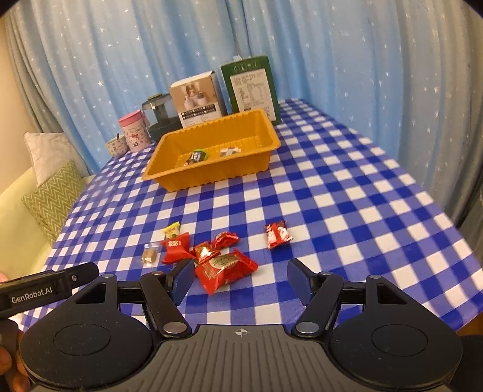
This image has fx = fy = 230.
**Question:** If the green zigzag cushion located at (49, 204) must end up exactly halfway across the photo, which way does it travel, right or left?
**Answer:** right

**Question:** Suppose a depth-based mist overlay is applied to the picture. Which of the red packet located at (222, 270) or the green pack would be hidden less by the mist?
**Answer:** the red packet

**Question:** If the gripper traveled in a straight line from the camera to each object, which trip would be shorter, the red packet located at (222, 270) or the green pack?
**Answer:** the red packet

**Question:** If the camera pans steadily, which direction, left or right, makes the green zigzag cushion located at (49, 204) drop out of view soonest?
**Answer:** right

